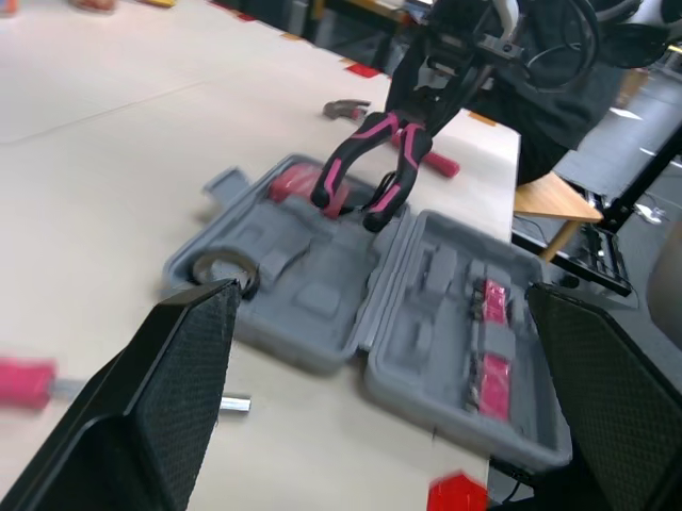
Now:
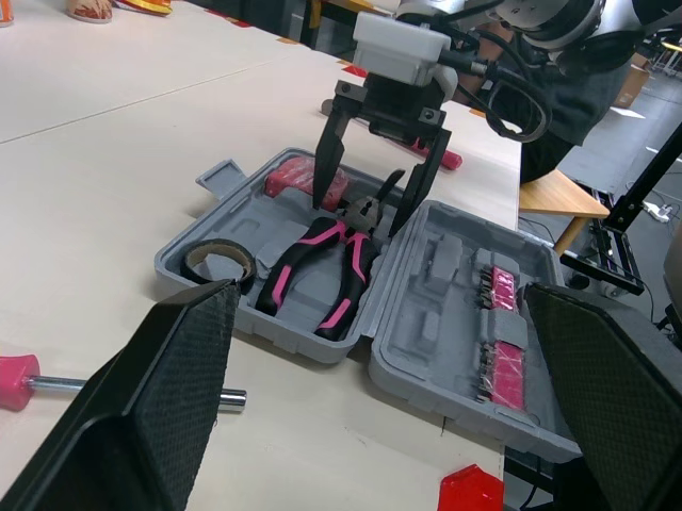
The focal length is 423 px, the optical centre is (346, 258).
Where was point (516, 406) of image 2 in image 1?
[501, 416]
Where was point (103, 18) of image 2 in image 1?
[107, 10]
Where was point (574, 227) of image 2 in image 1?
[567, 230]
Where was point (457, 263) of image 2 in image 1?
[452, 274]
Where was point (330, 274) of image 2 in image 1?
[331, 283]
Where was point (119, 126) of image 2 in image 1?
[125, 126]
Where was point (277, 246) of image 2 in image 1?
[281, 254]
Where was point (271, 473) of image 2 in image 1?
[272, 476]
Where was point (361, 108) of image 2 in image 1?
moved
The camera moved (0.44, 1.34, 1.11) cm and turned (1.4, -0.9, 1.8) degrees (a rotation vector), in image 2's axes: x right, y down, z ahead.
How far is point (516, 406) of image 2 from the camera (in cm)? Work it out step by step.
In image 1: (501, 416)
Lens distortion: small
Without the rotation = (501, 416) rotated by (-1.4, 0.9, -1.8) degrees = (515, 424)
Disparity in y = 424 − 406 = 18 px
Pixels from centre = 424 − 258 = 166 px
Depth = (focal length × move down − pixels from centre × move ahead) ÷ disparity = (423 × 1.34 − 166 × 1.11) ÷ 18 = (566.82 − 184.26) ÷ 18 = 382.56 ÷ 18 = 21.3 cm
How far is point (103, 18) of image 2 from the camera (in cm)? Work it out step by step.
In image 1: (107, 10)
Lens distortion: small
Without the rotation = (107, 10) rotated by (-1.4, 0.9, -1.8) degrees = (112, 33)
Disparity in y = 33 − 18 = 15 px
Pixels from centre = 33 − 258 = -225 px
Depth = (focal length × move down − pixels from centre × move ahead) ÷ disparity = (423 × 1.34 − (-225) × 1.11) ÷ 15 = (566.82 − (-249.75)) ÷ 15 = 816.57 ÷ 15 = 54.4 cm
